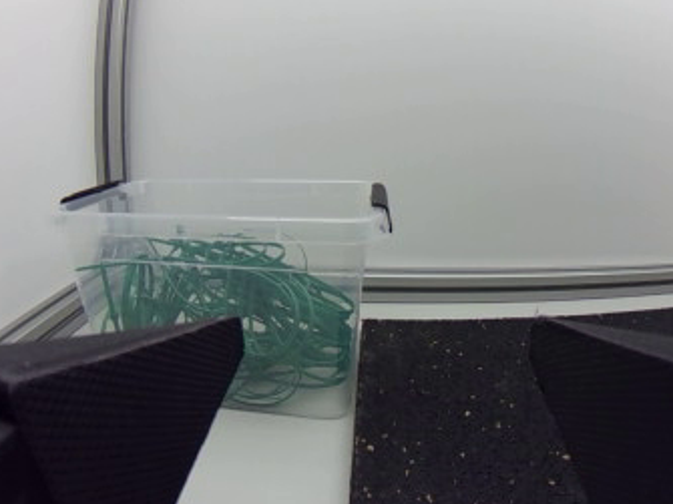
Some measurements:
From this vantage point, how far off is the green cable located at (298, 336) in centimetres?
32.5
